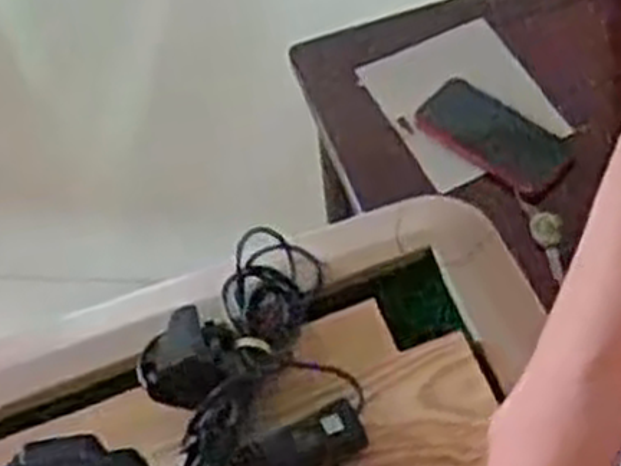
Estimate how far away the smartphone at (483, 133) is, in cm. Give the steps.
Edge pixels: (432, 94), (561, 181)
Real span across the view ≈ 16.4 cm
Span in pixels = √((561 − 432)² + (181 − 94)²) = 156 px
Focal length ≈ 1130 px
Distance = focal length × real span ÷ span in pixels = 1130 × 16.4 ÷ 156 = 118.8 cm
